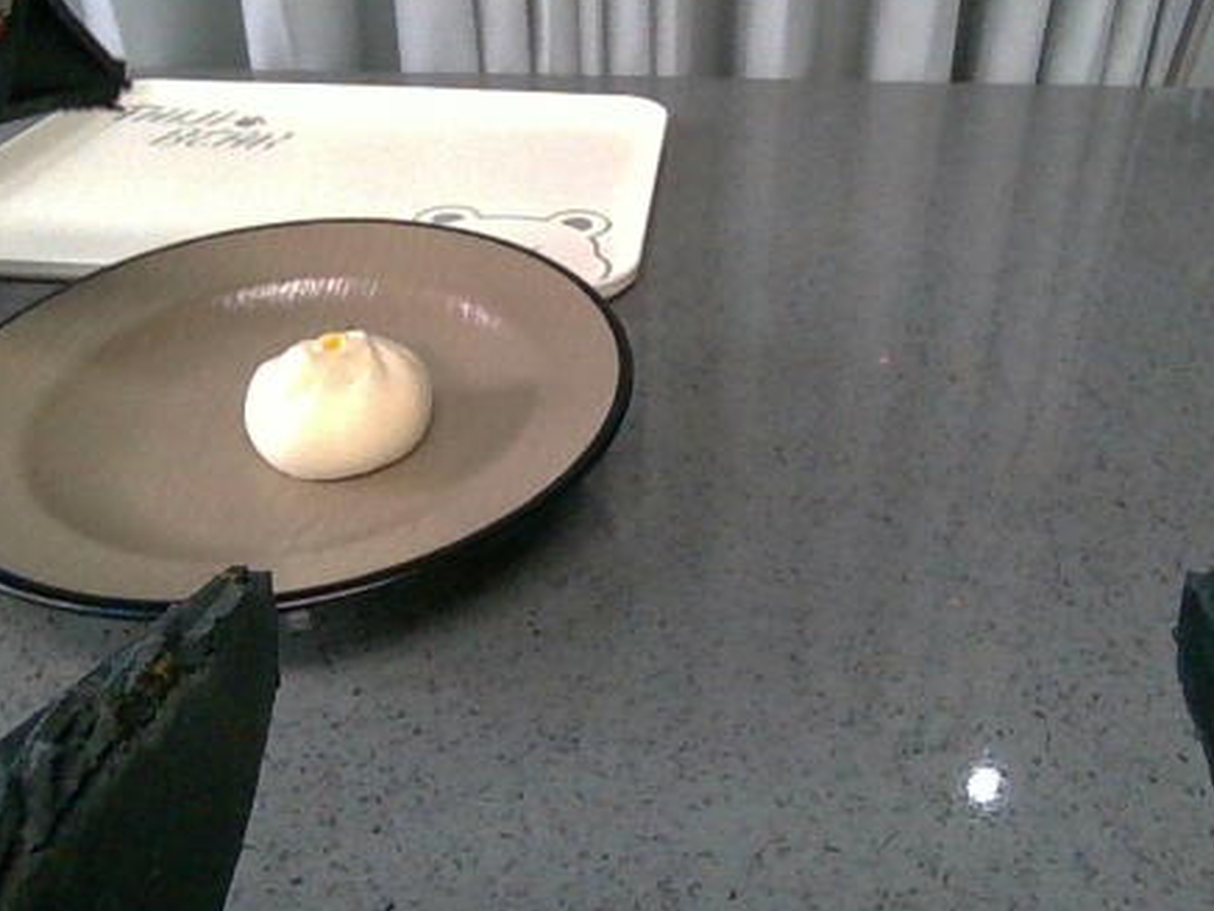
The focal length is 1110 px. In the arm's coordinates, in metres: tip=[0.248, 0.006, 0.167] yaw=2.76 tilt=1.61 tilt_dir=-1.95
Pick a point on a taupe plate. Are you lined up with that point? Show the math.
Taupe plate: pixel (84, 472)
Spot straight below the gripper: below the picture
Gap right in the picture ≈ -0.177 m
Gap up in the picture ≈ 0.208 m
Picture right, in the arm's axes = (cos(yaw), sin(yaw)) = (cos(2.76), sin(2.76)) = (-0.928, 0.372)
Picture up, in the arm's axes = (-sin(yaw), cos(yaw)) = (-0.372, -0.928)
Move = gap right × picture right + gap up × picture up = -0.177 × (-0.928, 0.372) + 0.208 × (-0.372, -0.928) = (0.087, -0.259) m
Goal = tip + move = (0.248, 0.006) + (0.087, -0.259) = (0.335, -0.253) m
Distance to move = √(0.087² + (-0.259)²) = 0.273 m
Lined up (within 0.02 m)? 0.273 ≥ 0.02, so no
